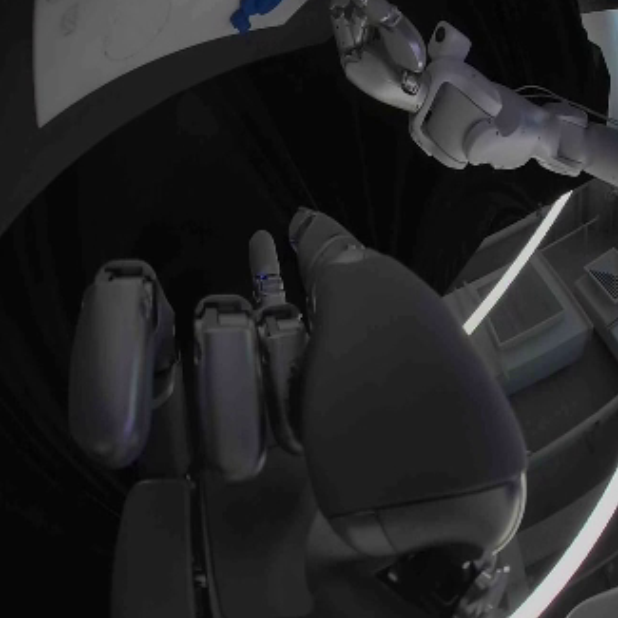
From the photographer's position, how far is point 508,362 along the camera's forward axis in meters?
1.860

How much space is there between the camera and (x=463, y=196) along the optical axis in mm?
1015

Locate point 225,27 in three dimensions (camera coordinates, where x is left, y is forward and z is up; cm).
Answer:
(11.2, 23.1, 27.6)

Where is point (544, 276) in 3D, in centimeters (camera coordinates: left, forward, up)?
(-249.3, 197.3, 23.1)

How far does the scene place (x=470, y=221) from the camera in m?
1.088

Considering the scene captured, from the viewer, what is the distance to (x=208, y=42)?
9.40 inches

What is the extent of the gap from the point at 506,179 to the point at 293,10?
4.076 feet

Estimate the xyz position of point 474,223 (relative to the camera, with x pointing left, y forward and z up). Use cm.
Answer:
(-84.4, 109.9, 34.3)

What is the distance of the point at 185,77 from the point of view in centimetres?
27.9

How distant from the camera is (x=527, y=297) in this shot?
1981 mm

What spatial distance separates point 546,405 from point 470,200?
6.650 feet

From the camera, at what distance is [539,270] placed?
2029mm

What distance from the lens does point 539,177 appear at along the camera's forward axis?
3.186 feet

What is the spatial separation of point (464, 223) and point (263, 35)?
3.776ft

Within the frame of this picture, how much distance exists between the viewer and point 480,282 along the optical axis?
2233mm

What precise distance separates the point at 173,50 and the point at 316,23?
0.404m
